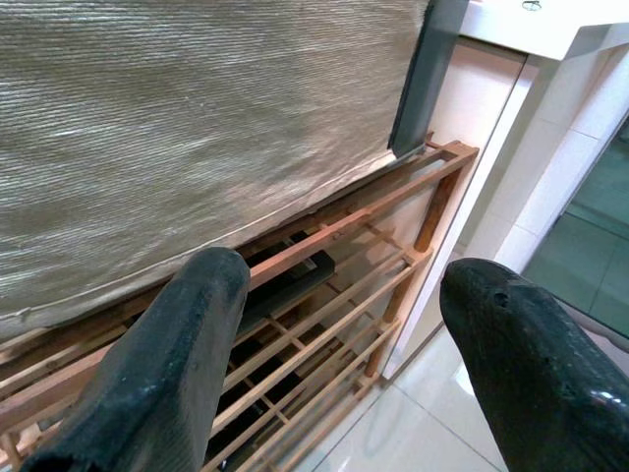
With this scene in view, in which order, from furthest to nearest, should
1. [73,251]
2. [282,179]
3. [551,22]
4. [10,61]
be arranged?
[551,22] > [282,179] > [73,251] > [10,61]

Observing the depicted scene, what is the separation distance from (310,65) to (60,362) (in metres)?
0.226

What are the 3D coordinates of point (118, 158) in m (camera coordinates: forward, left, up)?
(0.181, 0.092, 0.035)

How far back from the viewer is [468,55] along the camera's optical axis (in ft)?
1.691

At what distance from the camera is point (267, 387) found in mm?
432

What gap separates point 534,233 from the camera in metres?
1.066

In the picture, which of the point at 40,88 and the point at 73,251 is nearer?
the point at 40,88

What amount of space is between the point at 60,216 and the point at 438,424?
0.946m

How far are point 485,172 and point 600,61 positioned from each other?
1.848 feet

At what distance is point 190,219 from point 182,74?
0.275 feet

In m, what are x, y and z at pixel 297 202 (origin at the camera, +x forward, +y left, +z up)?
(0.304, 0.014, 0.024)

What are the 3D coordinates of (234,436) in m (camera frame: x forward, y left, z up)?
(0.562, 0.118, -0.295)

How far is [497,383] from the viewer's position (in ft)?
0.250

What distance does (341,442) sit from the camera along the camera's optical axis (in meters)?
0.848

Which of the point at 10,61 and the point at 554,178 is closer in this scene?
the point at 10,61

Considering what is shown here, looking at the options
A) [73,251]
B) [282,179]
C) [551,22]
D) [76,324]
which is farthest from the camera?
[551,22]

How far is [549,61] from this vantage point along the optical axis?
0.463 m

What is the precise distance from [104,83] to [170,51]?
0.032m

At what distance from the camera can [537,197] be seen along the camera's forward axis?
1.022 metres

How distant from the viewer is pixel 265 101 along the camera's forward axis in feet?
0.755

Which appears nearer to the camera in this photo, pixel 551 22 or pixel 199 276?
pixel 199 276

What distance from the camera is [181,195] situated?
0.712 feet

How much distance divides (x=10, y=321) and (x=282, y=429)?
47.4 centimetres
